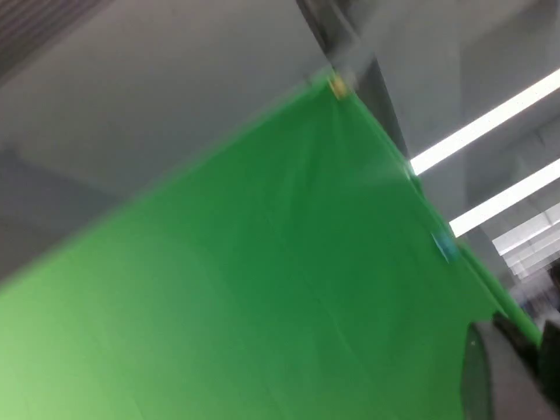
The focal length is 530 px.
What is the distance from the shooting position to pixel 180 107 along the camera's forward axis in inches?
82.48

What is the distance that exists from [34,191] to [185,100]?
0.671 m

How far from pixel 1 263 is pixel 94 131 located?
0.721 metres

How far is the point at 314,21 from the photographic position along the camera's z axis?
81.77 inches

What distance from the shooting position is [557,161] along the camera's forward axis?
403.3cm

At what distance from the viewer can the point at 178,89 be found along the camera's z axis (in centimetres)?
202.0

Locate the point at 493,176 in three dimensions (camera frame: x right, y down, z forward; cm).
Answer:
(172.5, -27.2, 416.6)

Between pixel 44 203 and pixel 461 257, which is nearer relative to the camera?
pixel 461 257

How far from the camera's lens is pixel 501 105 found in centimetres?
340.7

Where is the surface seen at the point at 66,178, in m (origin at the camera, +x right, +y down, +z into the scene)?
(-0.825, -0.120, 2.140)

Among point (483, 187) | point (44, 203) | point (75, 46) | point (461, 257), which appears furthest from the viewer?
point (483, 187)

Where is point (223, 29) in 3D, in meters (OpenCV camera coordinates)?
(-0.194, -0.630, 1.886)

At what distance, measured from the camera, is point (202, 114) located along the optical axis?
86.01 inches

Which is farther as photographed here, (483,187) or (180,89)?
(483,187)

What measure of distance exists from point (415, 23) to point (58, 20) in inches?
58.42

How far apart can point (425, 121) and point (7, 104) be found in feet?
7.355

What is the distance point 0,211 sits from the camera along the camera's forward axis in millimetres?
2107

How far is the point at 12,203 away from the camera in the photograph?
2106 mm

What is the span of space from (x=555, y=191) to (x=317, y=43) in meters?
2.955

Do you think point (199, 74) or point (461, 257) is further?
point (199, 74)

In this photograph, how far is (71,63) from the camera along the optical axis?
5.716 ft

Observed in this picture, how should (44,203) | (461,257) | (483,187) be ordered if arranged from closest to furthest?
(461,257), (44,203), (483,187)

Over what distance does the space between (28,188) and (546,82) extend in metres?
3.072
